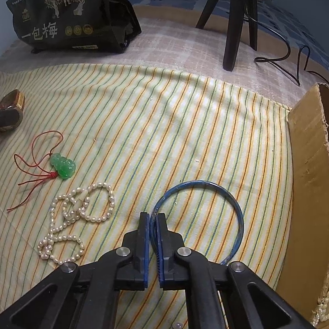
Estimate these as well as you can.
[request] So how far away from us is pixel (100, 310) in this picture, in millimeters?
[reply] It's roughly 39mm from the lens.
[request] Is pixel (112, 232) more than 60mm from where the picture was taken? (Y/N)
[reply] Y
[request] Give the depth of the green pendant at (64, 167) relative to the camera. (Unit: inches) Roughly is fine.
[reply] 5in.
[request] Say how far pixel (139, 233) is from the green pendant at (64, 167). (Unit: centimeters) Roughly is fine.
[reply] They're about 9cm apart.
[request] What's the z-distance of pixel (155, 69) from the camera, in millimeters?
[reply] I'd estimate 173mm.
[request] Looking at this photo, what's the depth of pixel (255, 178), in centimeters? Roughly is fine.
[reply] Close to 13cm.
